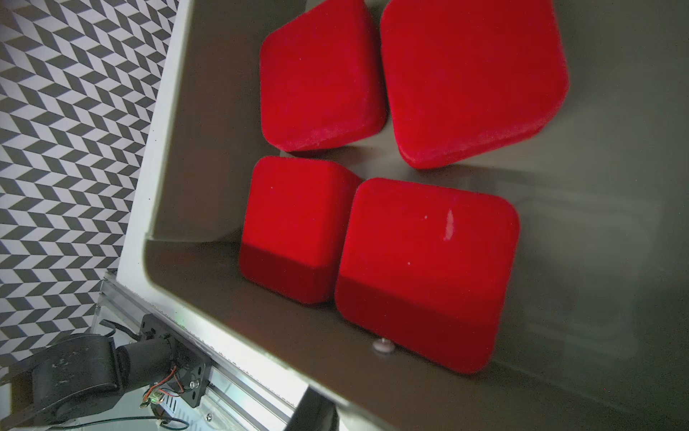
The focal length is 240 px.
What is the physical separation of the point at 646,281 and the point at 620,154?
3.8 cm

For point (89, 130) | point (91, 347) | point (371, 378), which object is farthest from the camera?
point (89, 130)

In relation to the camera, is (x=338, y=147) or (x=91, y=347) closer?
(x=338, y=147)

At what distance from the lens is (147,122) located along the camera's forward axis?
1.706 ft

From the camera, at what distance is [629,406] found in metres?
0.078

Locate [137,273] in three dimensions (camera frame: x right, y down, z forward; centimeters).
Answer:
(-42.9, 8.6, 45.5)

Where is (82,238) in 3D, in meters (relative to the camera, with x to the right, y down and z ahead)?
(-0.558, 0.024, 0.477)

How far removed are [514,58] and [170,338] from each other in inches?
19.89

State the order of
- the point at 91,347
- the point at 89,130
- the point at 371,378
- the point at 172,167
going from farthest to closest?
the point at 89,130 → the point at 91,347 → the point at 172,167 → the point at 371,378

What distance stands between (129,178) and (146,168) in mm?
85

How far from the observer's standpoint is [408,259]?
0.083 meters

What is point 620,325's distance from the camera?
78 millimetres

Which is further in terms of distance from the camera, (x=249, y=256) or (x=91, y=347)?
(x=91, y=347)

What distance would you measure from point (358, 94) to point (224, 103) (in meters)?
0.063

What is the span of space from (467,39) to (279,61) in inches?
3.12

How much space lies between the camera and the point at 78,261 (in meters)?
0.479

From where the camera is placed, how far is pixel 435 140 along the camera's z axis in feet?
0.265

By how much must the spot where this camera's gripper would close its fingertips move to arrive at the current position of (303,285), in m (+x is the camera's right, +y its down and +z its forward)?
(-0.029, -0.028, 0.004)

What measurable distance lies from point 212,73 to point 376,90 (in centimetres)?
7.2

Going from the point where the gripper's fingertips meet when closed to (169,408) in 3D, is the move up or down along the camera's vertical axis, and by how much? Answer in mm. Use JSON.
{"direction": "down", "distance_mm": 210}

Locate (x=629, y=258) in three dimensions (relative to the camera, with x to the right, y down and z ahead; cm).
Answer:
(8.5, 1.0, 7.6)

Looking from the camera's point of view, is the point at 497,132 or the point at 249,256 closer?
the point at 497,132

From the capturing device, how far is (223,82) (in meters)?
0.107

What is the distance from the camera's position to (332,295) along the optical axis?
10.3 cm

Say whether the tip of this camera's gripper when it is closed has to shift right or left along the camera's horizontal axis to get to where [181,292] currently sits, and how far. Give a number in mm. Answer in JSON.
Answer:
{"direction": "left", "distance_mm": 76}

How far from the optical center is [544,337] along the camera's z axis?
0.286 feet

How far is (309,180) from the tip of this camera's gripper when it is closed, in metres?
0.074
